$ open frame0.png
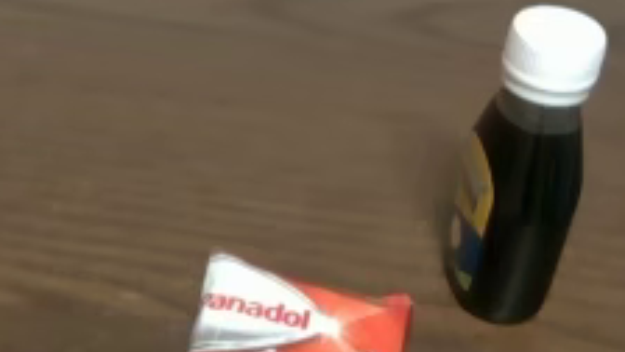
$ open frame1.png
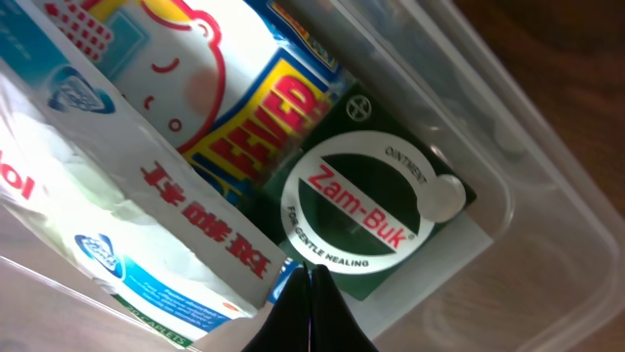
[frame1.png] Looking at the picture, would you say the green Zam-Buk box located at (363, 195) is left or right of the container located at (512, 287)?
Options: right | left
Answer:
left
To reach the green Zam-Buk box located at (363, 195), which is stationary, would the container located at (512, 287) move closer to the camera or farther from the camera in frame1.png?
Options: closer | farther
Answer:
closer
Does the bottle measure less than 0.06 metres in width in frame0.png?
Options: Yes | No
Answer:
Yes
